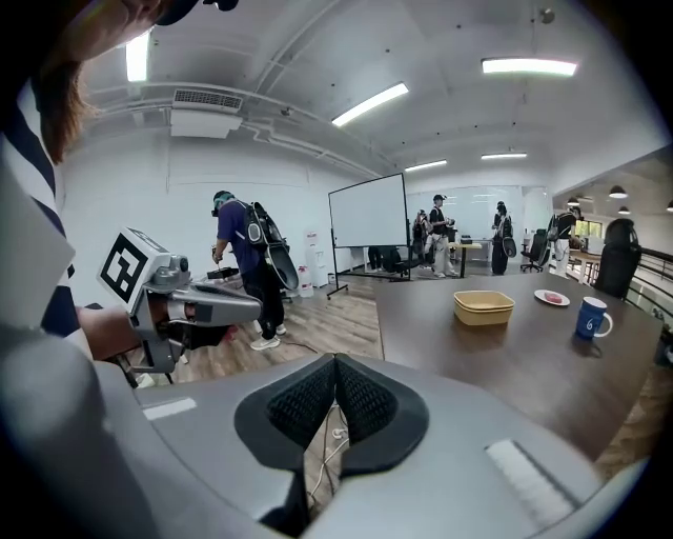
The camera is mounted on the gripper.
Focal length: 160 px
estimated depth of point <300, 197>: 10.3 ft
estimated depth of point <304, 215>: 10.7 ft
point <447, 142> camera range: 11.3 ft
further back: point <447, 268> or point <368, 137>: point <368, 137>
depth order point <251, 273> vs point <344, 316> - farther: point <344, 316>
